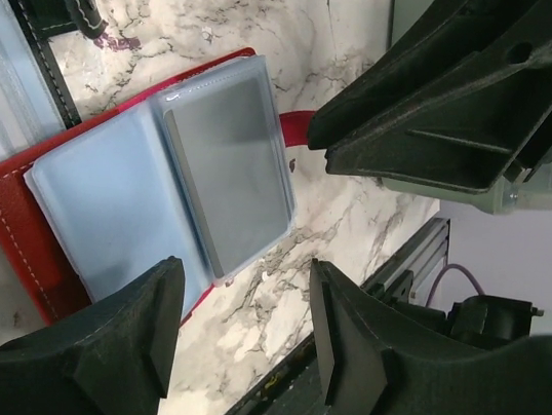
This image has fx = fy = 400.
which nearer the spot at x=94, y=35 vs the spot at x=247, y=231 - The spot at x=94, y=35
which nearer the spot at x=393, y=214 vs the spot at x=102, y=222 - The spot at x=102, y=222
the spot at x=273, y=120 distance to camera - 8.3 inches
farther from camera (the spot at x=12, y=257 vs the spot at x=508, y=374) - The spot at x=12, y=257
